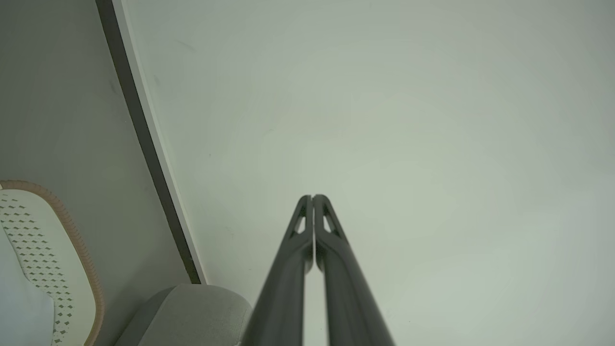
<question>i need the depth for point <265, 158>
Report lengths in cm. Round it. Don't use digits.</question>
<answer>Sixty-seven centimetres.</answer>
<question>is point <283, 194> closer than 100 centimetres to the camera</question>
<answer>Yes.</answer>
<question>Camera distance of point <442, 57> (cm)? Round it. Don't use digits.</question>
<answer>Fifty-three centimetres.</answer>
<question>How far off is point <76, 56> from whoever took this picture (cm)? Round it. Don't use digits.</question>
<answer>Forty-five centimetres.</answer>
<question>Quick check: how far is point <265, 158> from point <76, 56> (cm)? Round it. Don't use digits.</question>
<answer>Forty-six centimetres.</answer>
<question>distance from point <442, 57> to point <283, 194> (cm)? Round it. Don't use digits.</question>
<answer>Fifty-four centimetres.</answer>
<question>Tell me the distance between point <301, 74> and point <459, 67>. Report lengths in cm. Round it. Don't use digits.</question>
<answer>Thirty-seven centimetres.</answer>
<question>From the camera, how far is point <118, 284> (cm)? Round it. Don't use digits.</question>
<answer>Fifty-eight centimetres.</answer>
